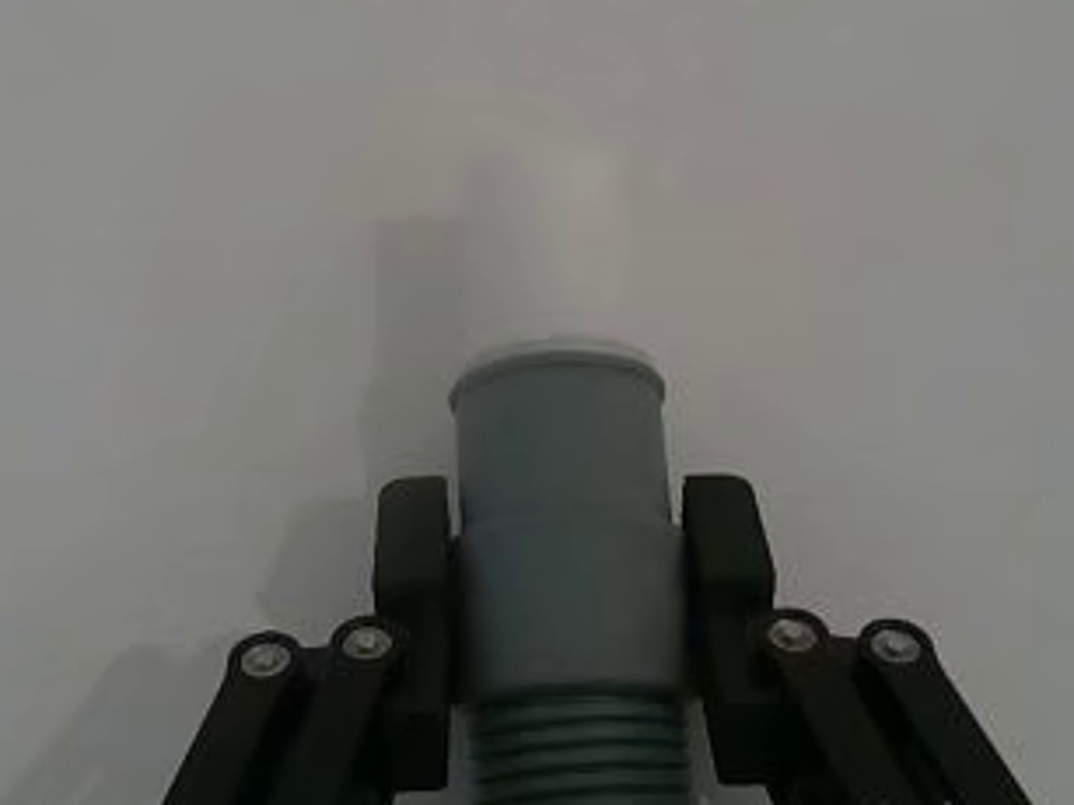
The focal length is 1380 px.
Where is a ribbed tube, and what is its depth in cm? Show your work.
Location: (603, 750)
Edges: (473, 756), (683, 749)
Span in pixels = sqrt((683 - 473)^2 + (756 - 749)^2) = 210 px
Real span ≈ 2.3 cm
Depth = focal length * real span / span in pixels = 1380 * 2.3 / 210 = 15.1 cm
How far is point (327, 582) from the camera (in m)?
0.185
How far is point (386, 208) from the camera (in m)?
0.211
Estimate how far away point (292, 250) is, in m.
0.209
